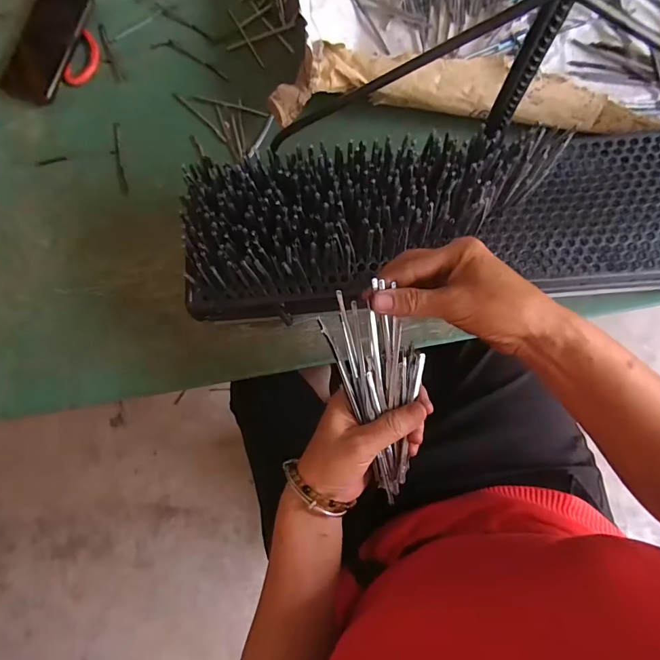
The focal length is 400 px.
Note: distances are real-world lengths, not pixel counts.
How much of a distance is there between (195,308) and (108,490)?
93.1 cm

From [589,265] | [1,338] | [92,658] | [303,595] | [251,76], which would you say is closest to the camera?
[303,595]

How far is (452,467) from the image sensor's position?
1.431 feet

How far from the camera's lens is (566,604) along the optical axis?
23.4cm

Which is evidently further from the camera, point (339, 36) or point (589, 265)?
point (339, 36)

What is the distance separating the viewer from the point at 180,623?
103.1 cm

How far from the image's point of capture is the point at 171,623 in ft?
3.364

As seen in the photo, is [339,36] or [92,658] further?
[92,658]

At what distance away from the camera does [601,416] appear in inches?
11.40

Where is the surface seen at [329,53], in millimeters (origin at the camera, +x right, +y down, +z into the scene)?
(-1, -316, 459)

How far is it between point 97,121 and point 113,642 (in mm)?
1160

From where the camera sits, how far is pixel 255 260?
0.354m

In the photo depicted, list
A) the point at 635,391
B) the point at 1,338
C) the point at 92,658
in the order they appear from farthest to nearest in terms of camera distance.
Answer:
the point at 92,658 > the point at 1,338 > the point at 635,391

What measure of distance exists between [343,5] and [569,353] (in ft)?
1.693

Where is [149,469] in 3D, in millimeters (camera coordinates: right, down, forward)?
(-478, 367, 1052)

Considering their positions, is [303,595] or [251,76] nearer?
[303,595]

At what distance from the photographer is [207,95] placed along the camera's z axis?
523mm

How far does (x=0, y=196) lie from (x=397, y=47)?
0.540m

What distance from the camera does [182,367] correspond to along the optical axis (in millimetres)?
459

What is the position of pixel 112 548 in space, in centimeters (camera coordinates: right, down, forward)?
(-57.4, 57.5, 104.7)

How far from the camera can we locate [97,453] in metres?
1.078

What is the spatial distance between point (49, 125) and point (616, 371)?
2.265 feet

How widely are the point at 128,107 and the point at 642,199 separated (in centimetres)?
60.3
